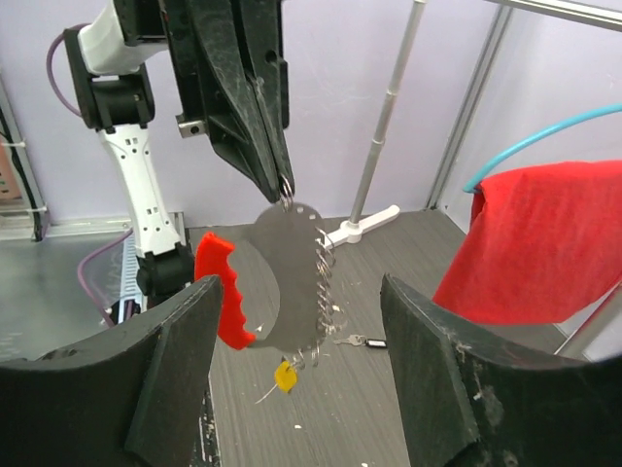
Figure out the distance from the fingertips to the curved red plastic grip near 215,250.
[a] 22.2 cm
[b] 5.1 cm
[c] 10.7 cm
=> c
